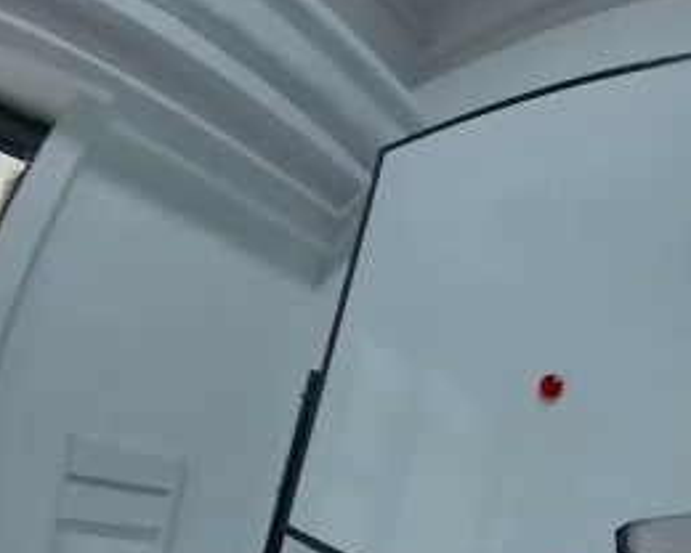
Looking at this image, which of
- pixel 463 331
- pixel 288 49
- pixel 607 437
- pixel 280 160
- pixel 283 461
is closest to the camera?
pixel 607 437

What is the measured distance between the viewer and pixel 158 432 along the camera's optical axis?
107.7 cm

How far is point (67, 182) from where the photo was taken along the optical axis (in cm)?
105.7

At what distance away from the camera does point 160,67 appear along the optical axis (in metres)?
1.298

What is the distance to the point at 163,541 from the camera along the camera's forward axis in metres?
0.983

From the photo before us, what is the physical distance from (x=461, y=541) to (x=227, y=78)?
143.7 centimetres

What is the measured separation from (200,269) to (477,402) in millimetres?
1017

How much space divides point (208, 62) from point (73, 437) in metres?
1.209

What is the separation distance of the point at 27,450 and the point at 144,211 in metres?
0.776

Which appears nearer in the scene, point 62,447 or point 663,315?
point 663,315

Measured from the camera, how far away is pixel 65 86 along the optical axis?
3.618 feet

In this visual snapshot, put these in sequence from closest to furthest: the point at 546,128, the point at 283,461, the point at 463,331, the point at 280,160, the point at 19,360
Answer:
the point at 463,331
the point at 546,128
the point at 19,360
the point at 283,461
the point at 280,160

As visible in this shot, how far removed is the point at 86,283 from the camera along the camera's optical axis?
1.047 meters

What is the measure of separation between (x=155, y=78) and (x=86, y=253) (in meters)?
0.648

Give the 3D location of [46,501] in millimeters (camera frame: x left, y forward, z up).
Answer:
(825, 812, -554)

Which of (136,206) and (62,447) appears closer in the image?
(62,447)

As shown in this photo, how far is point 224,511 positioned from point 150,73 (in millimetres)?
1497

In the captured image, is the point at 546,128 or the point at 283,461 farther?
the point at 283,461

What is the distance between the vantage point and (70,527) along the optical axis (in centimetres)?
82.5

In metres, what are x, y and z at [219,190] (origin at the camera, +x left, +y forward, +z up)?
(0.425, 1.397, 0.308)

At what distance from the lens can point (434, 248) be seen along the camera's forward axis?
76.9 centimetres

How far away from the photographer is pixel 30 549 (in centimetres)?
73.9

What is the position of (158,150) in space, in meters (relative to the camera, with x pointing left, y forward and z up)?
(0.590, 1.277, 0.432)
